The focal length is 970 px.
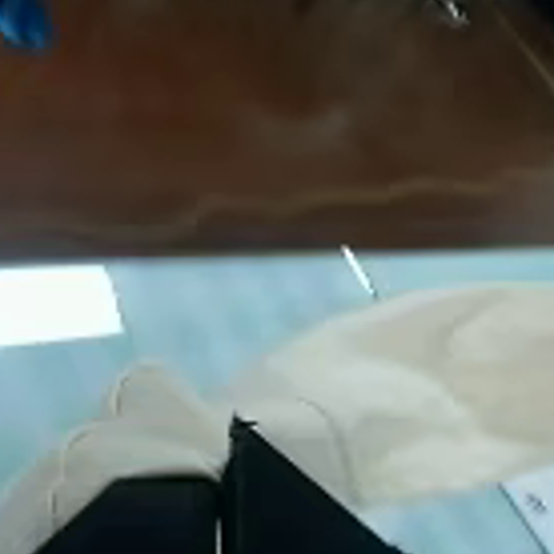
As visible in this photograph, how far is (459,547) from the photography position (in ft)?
3.08

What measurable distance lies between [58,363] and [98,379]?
0.04 meters

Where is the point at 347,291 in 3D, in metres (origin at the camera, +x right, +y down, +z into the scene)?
(0.080, 0.016, 1.103)

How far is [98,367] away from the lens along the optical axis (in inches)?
31.27

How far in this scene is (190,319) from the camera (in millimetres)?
904

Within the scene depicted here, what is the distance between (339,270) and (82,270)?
0.36m

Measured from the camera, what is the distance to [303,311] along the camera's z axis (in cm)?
102.5

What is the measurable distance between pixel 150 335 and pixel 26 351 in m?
0.13

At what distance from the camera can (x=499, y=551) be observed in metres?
0.97

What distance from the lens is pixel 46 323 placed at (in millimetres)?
789

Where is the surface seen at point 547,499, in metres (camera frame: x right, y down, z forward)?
(0.302, 0.250, 1.087)

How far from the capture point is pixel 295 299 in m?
1.03

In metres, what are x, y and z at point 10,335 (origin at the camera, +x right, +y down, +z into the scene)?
(-0.212, 0.046, 0.758)

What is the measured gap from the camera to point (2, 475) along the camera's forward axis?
675mm

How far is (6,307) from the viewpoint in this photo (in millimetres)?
772
